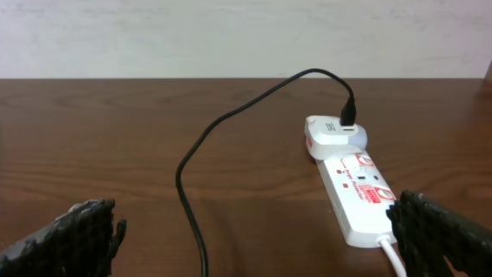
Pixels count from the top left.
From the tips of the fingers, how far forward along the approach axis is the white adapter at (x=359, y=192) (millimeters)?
about 168 millimeters
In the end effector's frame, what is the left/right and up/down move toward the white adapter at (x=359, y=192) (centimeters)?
11.9 centimeters right, 12.4 centimeters down
